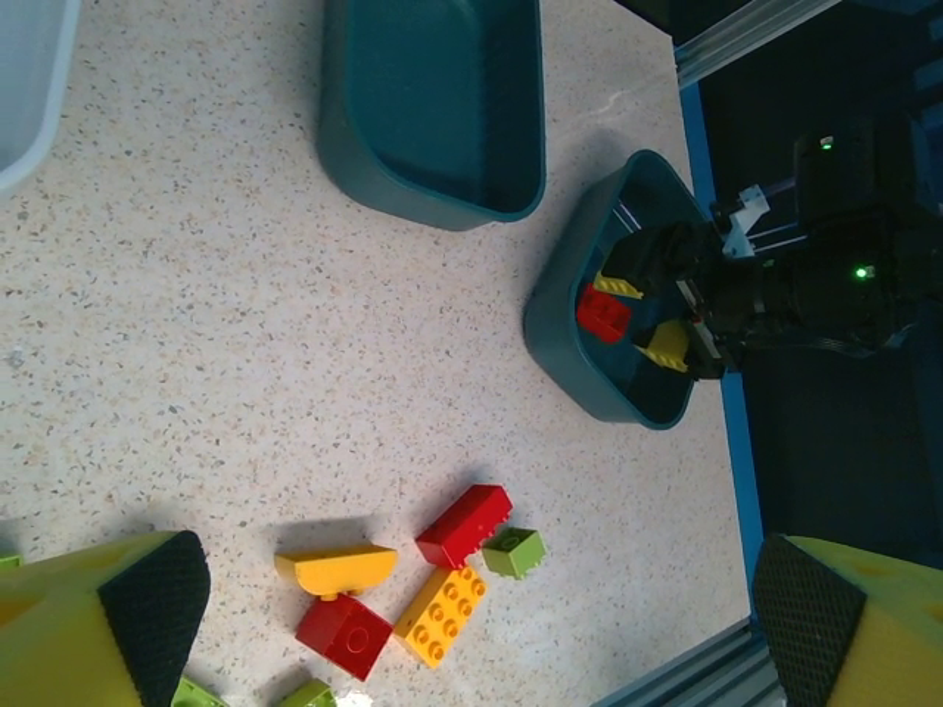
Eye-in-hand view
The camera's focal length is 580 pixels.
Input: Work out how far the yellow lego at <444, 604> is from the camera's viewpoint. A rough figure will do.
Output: About 37 cm
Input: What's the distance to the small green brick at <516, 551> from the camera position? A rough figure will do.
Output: About 40 cm
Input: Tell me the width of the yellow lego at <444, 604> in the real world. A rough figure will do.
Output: About 4 cm
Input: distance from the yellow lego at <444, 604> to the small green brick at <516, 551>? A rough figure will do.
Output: About 6 cm
